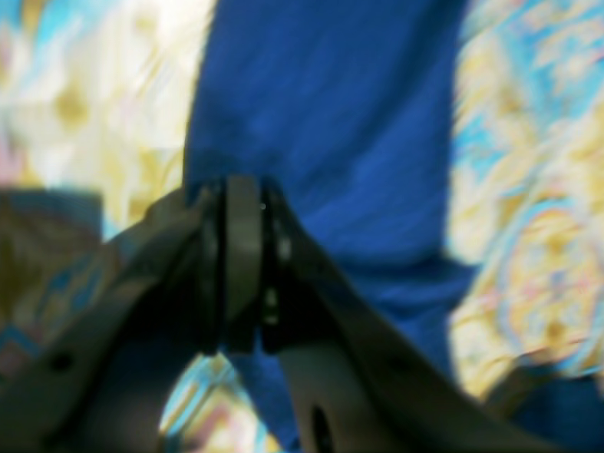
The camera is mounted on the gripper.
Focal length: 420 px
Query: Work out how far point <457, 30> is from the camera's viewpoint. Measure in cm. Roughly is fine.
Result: I'd say 20 centimeters.
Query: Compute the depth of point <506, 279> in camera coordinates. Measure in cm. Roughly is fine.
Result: Maybe 23 centimeters.
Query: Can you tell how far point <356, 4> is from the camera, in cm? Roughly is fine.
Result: 17 centimeters, roughly.
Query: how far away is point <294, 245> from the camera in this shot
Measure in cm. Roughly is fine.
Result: About 9 centimeters from the camera.
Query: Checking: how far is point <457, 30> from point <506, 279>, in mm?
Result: Around 123 millimeters, point to point.
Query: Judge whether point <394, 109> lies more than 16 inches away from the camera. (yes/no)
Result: No
